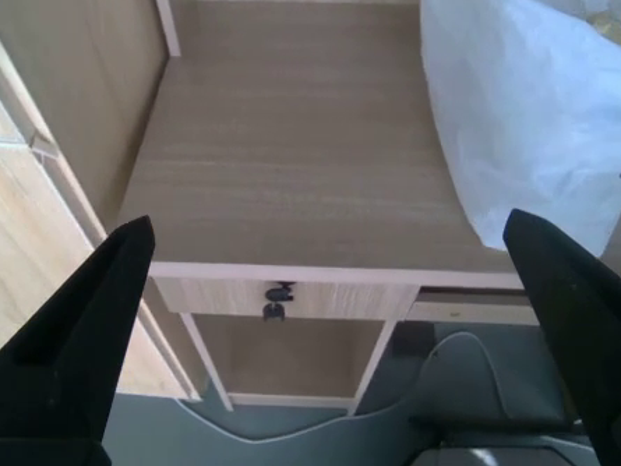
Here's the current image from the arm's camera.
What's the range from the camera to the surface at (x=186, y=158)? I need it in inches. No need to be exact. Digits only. 20
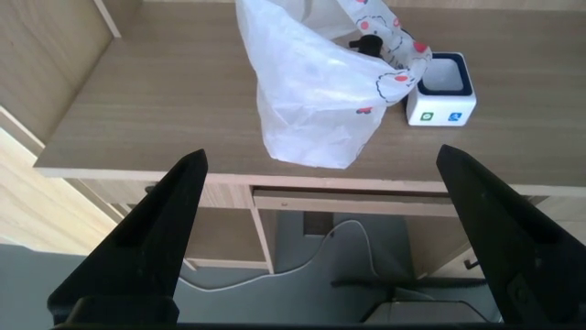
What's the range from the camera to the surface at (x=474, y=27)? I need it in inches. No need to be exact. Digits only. 26
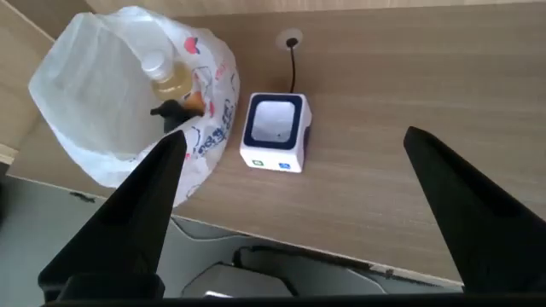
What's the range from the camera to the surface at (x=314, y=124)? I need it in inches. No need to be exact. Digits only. 19
